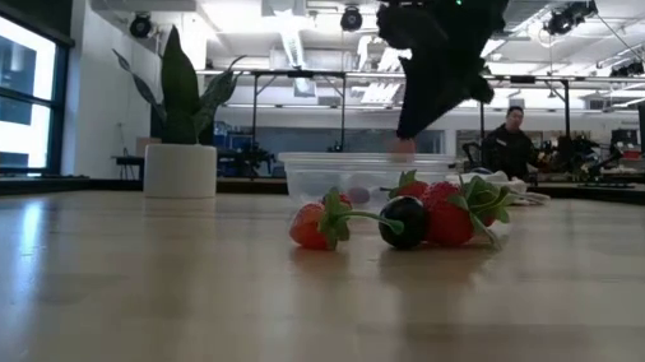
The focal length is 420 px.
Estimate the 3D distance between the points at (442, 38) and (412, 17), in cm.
3.1
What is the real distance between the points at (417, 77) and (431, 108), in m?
0.035
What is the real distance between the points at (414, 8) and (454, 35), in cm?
5.4
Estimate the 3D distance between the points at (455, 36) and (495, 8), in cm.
4.3
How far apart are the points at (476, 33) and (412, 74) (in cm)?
6.9
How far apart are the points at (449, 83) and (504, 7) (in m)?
0.093
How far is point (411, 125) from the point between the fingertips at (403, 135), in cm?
1.7
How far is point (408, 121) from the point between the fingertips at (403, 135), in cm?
1.8
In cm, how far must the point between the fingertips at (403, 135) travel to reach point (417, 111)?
3.2
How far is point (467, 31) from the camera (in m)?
0.387
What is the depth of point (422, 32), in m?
0.332
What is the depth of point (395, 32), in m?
0.347
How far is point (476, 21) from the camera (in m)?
0.386
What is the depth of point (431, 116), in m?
0.417
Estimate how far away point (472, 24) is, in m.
0.386
